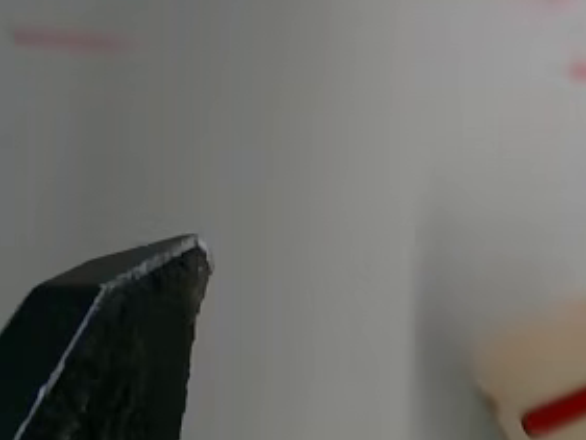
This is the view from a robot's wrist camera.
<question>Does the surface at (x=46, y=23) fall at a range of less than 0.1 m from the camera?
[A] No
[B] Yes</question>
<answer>[A] No</answer>
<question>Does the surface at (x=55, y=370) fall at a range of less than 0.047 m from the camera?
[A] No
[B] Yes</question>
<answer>[A] No</answer>
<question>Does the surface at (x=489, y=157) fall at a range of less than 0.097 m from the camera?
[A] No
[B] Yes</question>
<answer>[A] No</answer>
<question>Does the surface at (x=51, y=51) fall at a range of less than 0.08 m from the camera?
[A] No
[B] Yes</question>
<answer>[A] No</answer>
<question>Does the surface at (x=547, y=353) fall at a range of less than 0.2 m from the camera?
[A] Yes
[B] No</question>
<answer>[A] Yes</answer>
